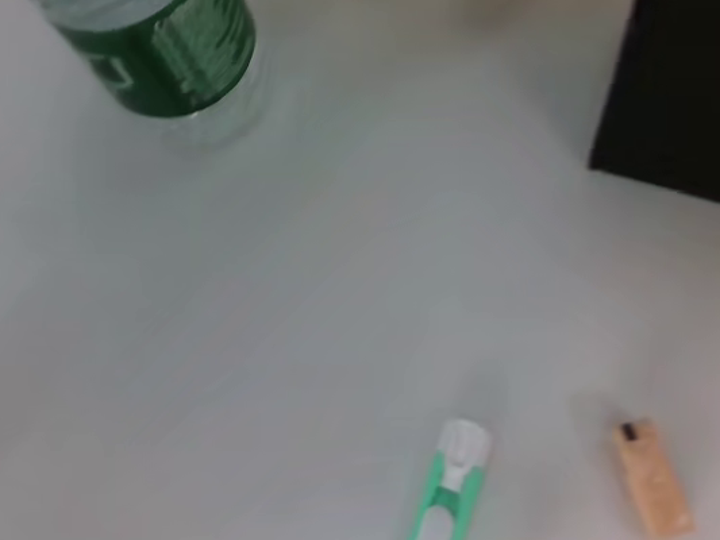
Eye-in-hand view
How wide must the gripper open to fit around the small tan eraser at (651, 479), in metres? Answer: 0.013 metres
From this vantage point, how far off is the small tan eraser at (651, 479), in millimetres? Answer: 225 millimetres
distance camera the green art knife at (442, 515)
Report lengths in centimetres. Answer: 24.0 centimetres
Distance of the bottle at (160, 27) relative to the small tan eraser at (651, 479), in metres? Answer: 0.189 metres
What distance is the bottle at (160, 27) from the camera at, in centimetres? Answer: 24.3 centimetres
